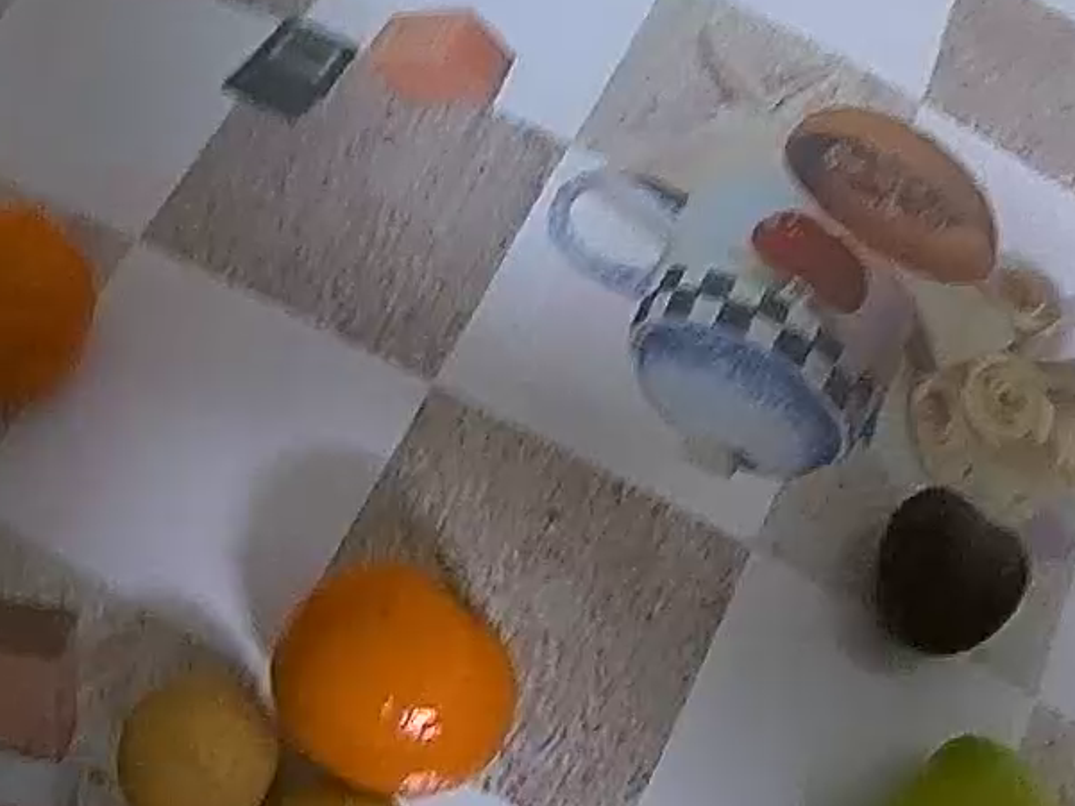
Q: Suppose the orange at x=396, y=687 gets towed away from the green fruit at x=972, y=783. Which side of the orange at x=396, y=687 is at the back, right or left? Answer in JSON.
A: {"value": "right"}
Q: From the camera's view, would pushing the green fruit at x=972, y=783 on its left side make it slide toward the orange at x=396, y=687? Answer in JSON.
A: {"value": "no"}
